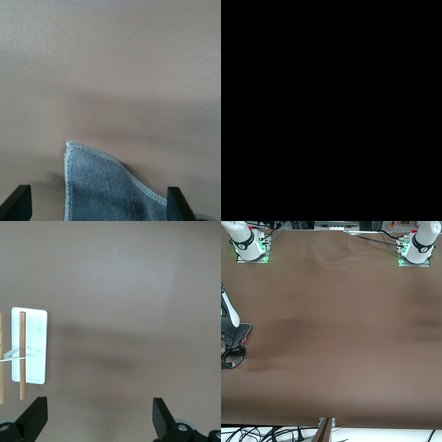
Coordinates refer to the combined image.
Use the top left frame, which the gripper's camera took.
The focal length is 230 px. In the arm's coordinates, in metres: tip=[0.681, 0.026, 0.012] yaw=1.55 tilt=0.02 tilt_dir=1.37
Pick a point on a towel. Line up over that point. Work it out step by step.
Towel: pixel (104, 203)
Going straight down, the gripper lands at: (101, 189)
Offset right in the picture ≈ 0.001 m
Offset up in the picture ≈ -0.012 m
Picture right, in the arm's axes = (cos(yaw), sin(yaw)) = (cos(1.55), sin(1.55)) = (0.021, 1.000)
Picture up, in the arm's axes = (-sin(yaw), cos(yaw)) = (-1.000, 0.021)
Move = offset right × picture right + offset up × picture up = 0.001 × (0.021, 1.000) + (-0.012) × (-1.000, 0.021) = (0.012, 0.001) m
New position = tip + move = (0.681, 0.026) + (0.012, 0.001) = (0.693, 0.027) m
Distance to move = √(0.012² + 0.001²) = 0.012 m
Lined up to begin with (within 0.02 m)? 0.012 < 0.02, so yes
